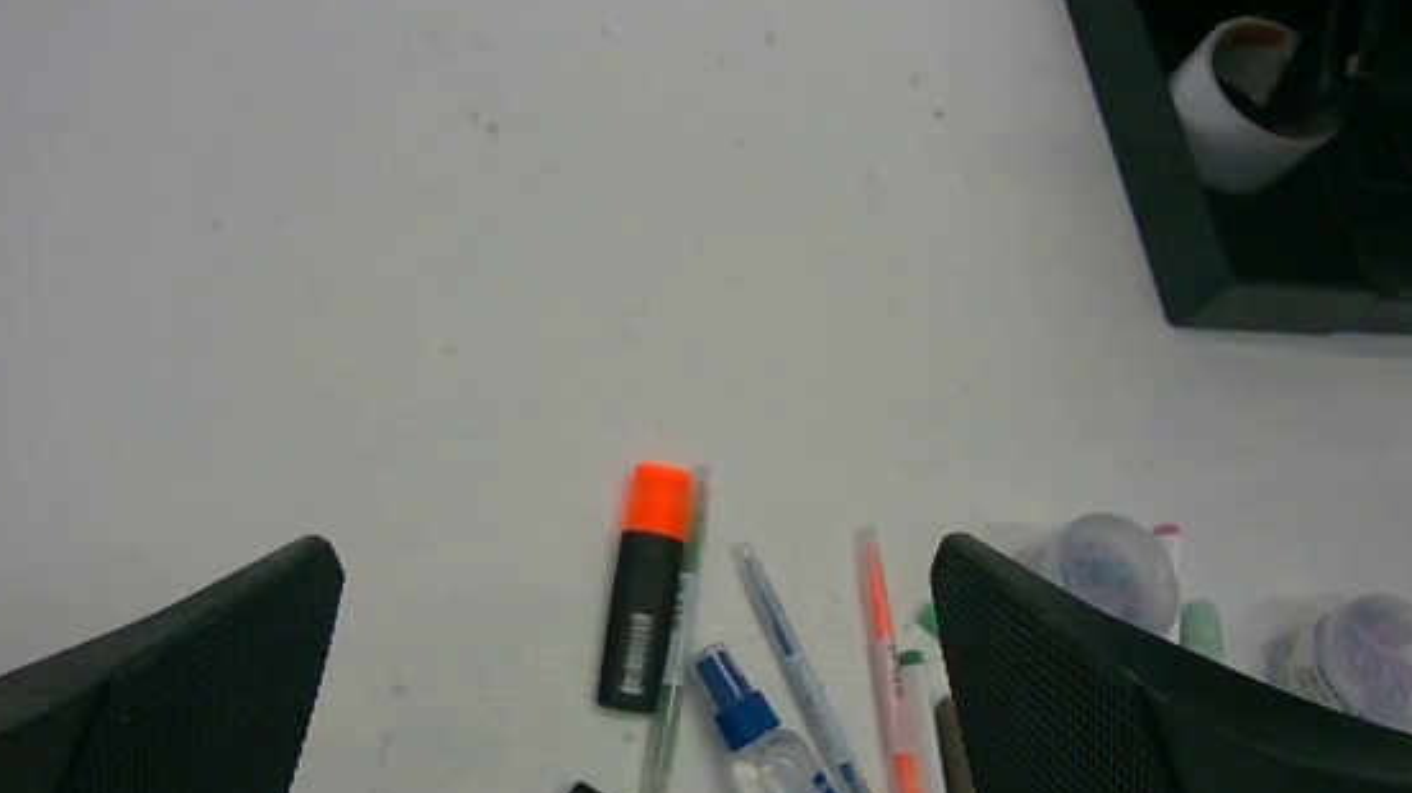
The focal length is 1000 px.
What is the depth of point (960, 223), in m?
0.542
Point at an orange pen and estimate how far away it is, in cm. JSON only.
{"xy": [870, 569], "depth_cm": 44.3}
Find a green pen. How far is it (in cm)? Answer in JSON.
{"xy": [666, 727], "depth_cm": 39.5}
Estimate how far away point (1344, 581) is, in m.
0.495
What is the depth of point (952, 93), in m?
0.585
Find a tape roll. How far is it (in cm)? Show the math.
Pixel: (1239, 157)
Opposite edges: (1211, 32), (1283, 176)
Size in the image = sqrt((1283 - 1211)**2 + (176 - 32)**2) = 161 px
True size ~ 8.6 cm
Depth = focal length * true size / size in the image = 1000 * 8.6 / 161 = 53.4 cm
